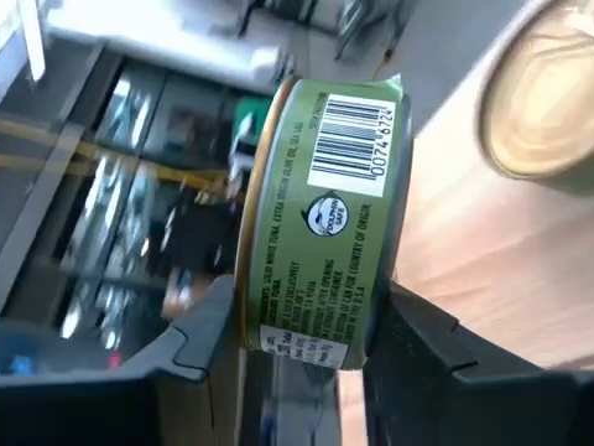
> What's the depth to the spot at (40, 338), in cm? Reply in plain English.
I'd say 71.5 centimeters.
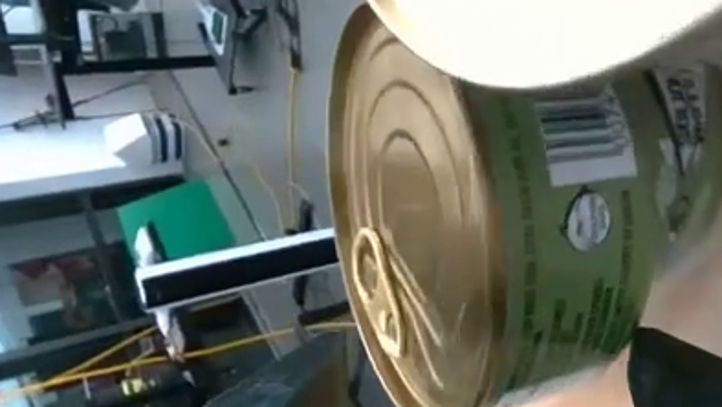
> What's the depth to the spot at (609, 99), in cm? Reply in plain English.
I'd say 10.3 centimeters.
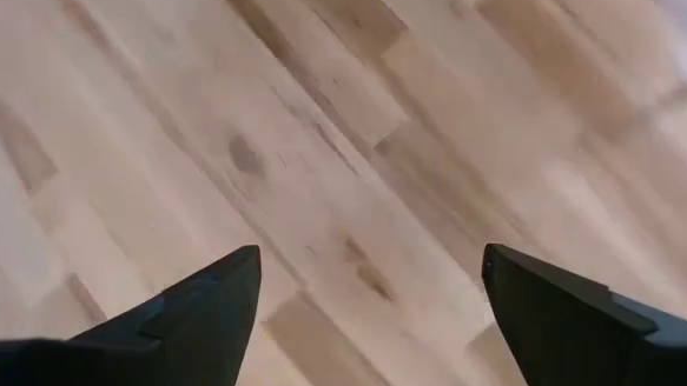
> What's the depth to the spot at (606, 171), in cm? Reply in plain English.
I'd say 26.1 centimeters.
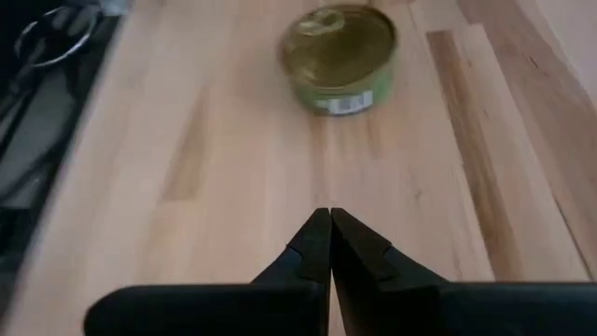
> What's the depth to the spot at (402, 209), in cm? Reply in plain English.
I'd say 19.3 centimeters.
